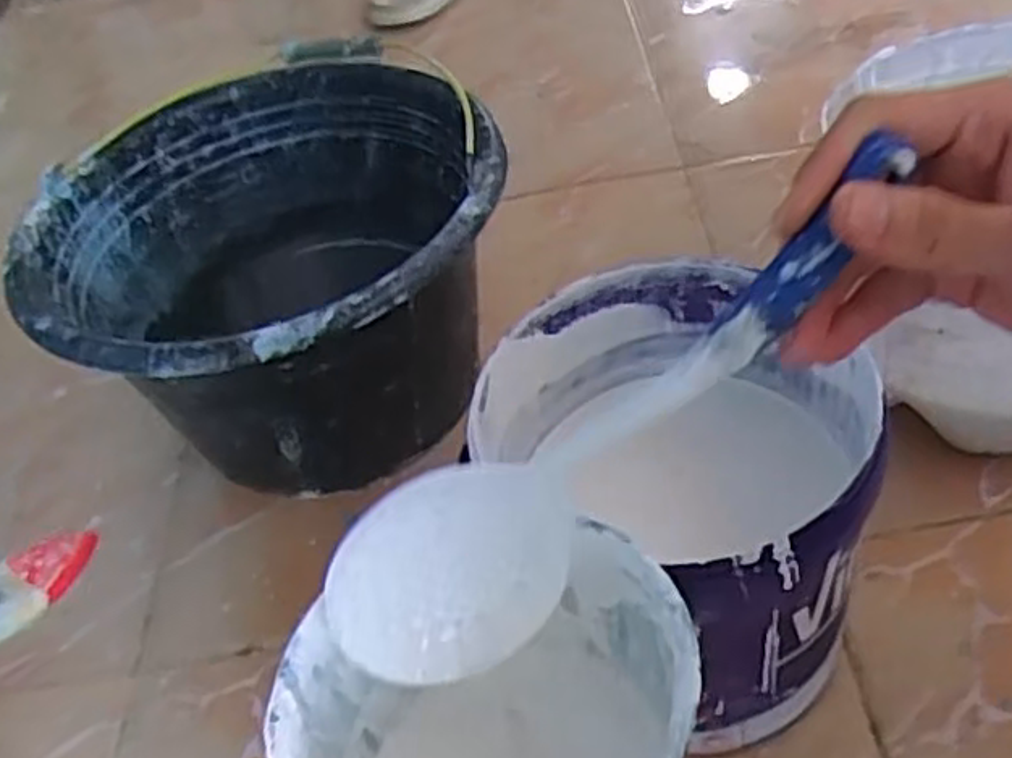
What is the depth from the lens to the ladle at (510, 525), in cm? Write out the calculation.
Opposite edges: (323, 604), (917, 159)
True span across the line of sight ≈ 24.4 cm
Span in pixels = sqrt((917 - 323)^2 + (604 - 159)^2) = 742 px
Focal length ≈ 1030 px
Depth = focal length * true span / span in pixels = 1030 * 24.4 / 742 = 33.9 cm
